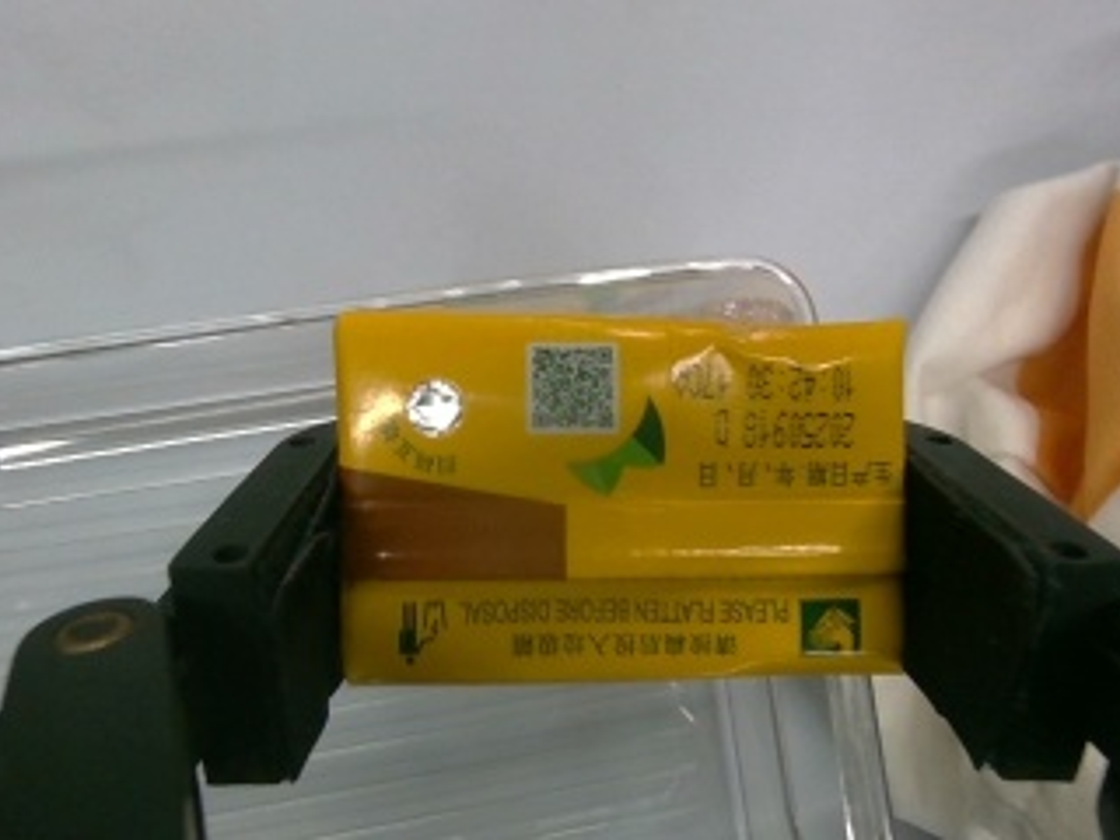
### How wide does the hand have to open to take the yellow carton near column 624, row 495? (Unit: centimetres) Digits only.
4.0

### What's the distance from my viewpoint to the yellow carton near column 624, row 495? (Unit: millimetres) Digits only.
82

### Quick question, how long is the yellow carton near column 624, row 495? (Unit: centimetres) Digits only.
6.1

